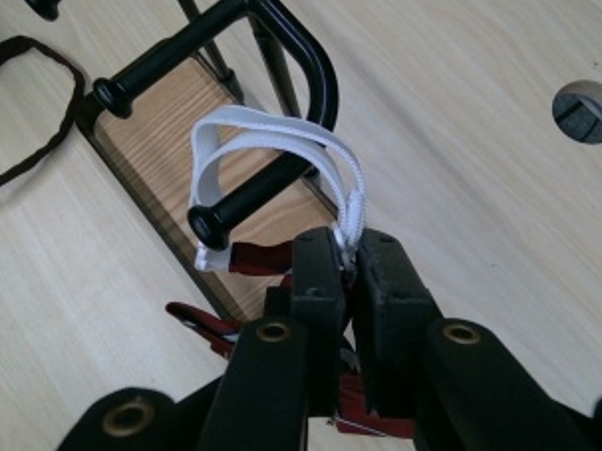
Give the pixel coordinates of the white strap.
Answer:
[277,142]

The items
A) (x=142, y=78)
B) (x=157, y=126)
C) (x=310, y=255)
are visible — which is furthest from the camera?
(x=157, y=126)

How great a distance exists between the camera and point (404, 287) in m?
0.079

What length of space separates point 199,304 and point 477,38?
0.933ft

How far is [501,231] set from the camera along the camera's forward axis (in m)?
0.294

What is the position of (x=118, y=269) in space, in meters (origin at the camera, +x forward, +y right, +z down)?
(0.303, -0.129, 0.031)

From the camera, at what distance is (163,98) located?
31.8 cm

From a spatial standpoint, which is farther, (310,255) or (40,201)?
(40,201)

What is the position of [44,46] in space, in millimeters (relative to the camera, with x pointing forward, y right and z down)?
(337, -201, -140)

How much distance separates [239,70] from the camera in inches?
12.98

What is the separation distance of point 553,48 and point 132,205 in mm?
333

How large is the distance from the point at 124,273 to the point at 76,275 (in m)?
0.035

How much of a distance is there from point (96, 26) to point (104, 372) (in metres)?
0.267

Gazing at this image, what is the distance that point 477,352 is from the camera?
6.5 centimetres

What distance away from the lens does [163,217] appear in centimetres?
29.9

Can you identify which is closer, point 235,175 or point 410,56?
point 235,175

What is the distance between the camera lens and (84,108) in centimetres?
30.6

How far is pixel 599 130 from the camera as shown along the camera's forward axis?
319 mm
